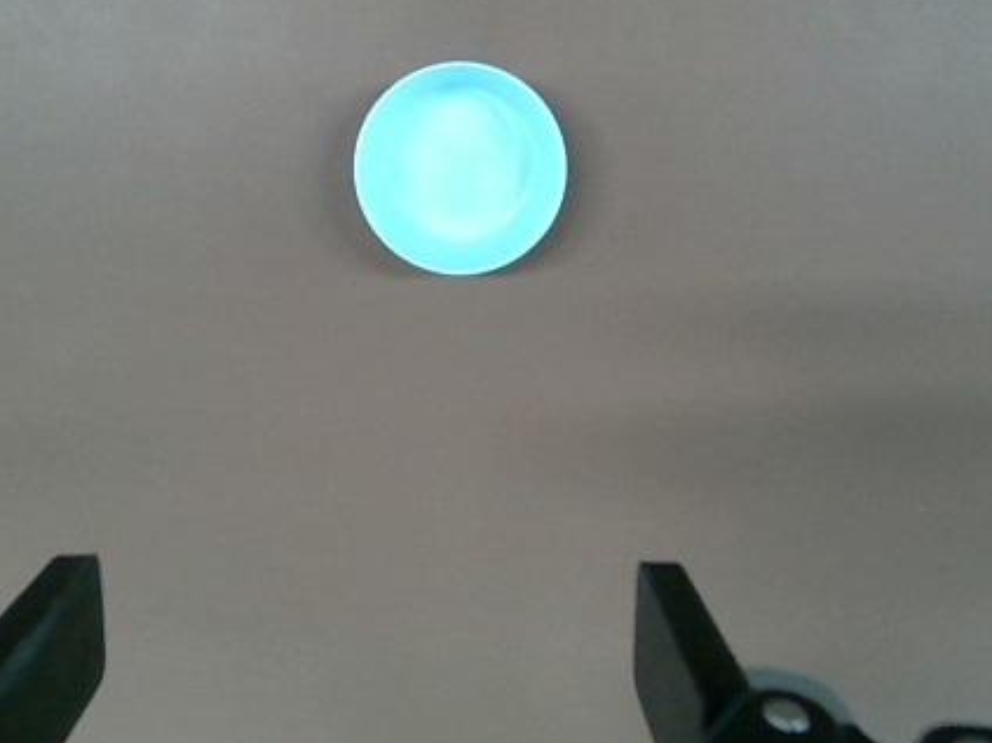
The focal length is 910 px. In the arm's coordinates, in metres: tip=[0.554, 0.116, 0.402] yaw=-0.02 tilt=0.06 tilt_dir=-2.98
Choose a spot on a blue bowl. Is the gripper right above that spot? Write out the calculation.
Blue bowl: at (460, 155)
Going straight down, the gripper lands at: (448, 273)
Error right in the picture ≈ 0.008 m
Error up in the picture ≈ 0.068 m
Picture right, in the arm's axes = (cos(yaw), sin(yaw)) = (cos(-0.02), sin(-0.02)) = (1.000, -0.020)
Picture up, in the arm's axes = (-sin(yaw), cos(yaw)) = (0.020, 1.000)
Move = error right × picture right + error up × picture up = 0.008 × (1.000, -0.020) + 0.068 × (0.020, 1.000) = (0.009, 0.068) m
Target = tip + move = (0.554, 0.116) + (0.009, 0.068) = (0.563, 0.184) m
Distance to move = √(0.009² + 0.068²) = 0.069 m
Lined up (within 0.02 m)? 0.069 ≥ 0.02, so no
